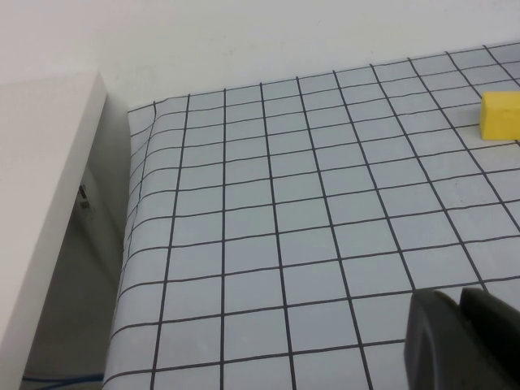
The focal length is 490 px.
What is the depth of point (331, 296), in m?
0.416
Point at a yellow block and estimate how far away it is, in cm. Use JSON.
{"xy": [500, 106], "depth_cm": 53.4}
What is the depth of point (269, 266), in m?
0.454
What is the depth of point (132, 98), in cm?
76.6
